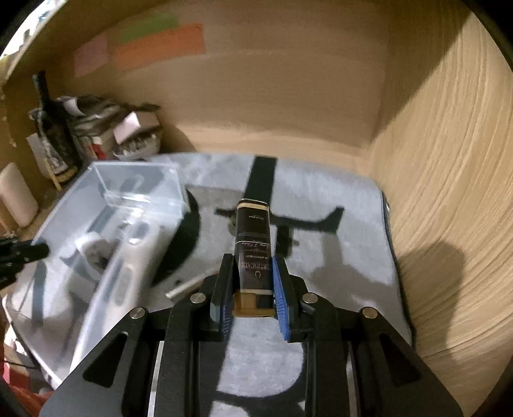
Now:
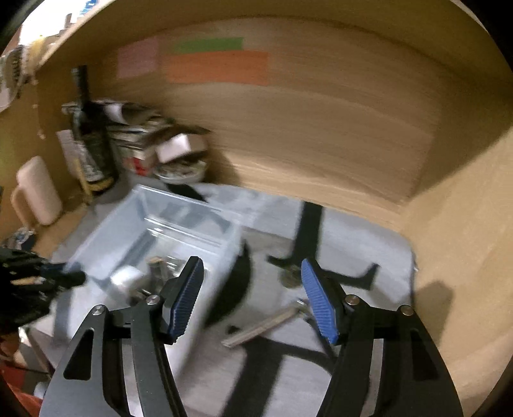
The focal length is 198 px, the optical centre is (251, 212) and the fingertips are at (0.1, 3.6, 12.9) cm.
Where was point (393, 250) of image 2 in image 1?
[359, 191]
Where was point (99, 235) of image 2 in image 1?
[62, 212]
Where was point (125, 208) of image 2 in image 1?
[82, 183]
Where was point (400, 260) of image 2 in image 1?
[368, 201]
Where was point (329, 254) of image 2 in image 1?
[285, 201]
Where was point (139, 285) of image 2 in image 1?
[96, 250]
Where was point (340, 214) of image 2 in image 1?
[296, 163]
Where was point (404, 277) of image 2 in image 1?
[376, 217]
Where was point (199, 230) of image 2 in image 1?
[150, 195]
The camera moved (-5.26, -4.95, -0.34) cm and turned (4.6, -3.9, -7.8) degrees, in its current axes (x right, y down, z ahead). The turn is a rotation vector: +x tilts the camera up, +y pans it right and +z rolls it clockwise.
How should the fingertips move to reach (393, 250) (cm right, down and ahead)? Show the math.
Same point in image 1: (359, 191)
Lens distortion: too large to triangulate
Depth ≈ 25.8 cm
Right of the camera ≈ 23.2 cm
Down from the camera ≈ 6.1 cm
Offset = (right, down, depth) − fingertips = (23.2, 6.1, 25.8) − (0.1, 3.6, 12.9) = (23.1, 2.5, 12.9) cm
Would the fingertips close on that exact spot? no
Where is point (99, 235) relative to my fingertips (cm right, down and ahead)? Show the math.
Same point in image 1: (62, 212)
Lens distortion: too large to triangulate
Depth ≈ 18.8 cm
Right of the camera ≈ -18.5 cm
Down from the camera ≈ 2.8 cm
Offset = (right, down, depth) − fingertips = (-18.5, 2.8, 18.8) − (0.1, 3.6, 12.9) = (-18.6, -0.8, 5.9) cm
Would the fingertips close on that exact spot? no
